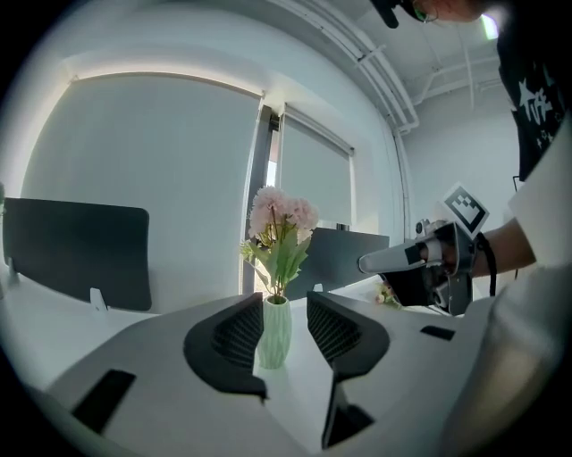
<question>Depth reading at the pale green ribbed vase, in millimeters? No need to be exact. Just the number. If something is missing from the image, reply 'None'.</question>
<answer>157</answer>
<question>does pixel (x=238, y=153) sit closer to the lens than pixel (x=162, y=218) does</question>
<answer>no</answer>
<question>Tell me the distance between the camera and pixel (x=349, y=270). Measure in millimeters. No need to be exact. Just the number.</question>
<answer>527</answer>
